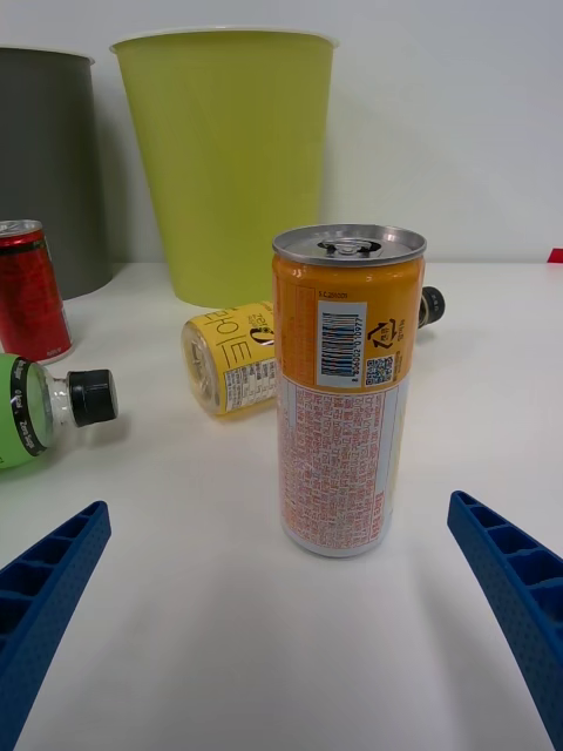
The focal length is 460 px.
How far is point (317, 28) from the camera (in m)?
0.478
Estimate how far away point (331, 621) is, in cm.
17.9
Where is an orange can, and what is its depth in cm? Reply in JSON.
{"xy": [346, 319], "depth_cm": 14.3}
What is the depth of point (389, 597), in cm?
18.7
